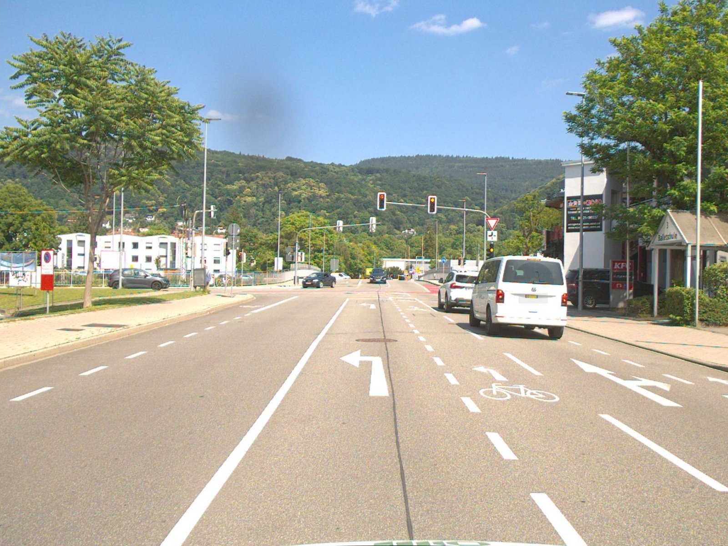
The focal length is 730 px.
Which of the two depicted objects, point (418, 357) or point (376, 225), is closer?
point (418, 357)

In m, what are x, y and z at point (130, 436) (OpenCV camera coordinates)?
(-2.16, 1.44, 6.90)

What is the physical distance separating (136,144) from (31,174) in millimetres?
4480

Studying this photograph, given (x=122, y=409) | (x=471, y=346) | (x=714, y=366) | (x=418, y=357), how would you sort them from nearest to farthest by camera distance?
(x=122, y=409), (x=418, y=357), (x=714, y=366), (x=471, y=346)

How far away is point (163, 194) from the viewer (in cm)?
2485

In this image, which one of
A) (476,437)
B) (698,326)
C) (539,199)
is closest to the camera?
(476,437)

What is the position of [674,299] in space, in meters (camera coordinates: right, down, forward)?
(9.65, 0.79, 22.50)

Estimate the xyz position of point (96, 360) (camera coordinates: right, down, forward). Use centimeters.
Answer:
(-433, 135, 1211)

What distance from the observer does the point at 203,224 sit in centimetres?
4020

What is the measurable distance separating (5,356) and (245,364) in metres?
3.70

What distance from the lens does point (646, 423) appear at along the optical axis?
7.57 meters

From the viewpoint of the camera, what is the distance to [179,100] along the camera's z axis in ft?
82.5

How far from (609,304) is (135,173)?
20.4 meters

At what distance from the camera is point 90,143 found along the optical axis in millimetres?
26535

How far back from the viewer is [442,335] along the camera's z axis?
56.1ft

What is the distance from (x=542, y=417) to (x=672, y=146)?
19127 millimetres

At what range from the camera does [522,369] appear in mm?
11572

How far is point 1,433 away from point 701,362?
38.9ft

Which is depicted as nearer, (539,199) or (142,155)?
(142,155)

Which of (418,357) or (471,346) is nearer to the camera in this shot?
(418,357)

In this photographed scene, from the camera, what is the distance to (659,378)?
11102mm

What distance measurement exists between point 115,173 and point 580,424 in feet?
64.0

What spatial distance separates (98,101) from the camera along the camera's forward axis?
2269 cm
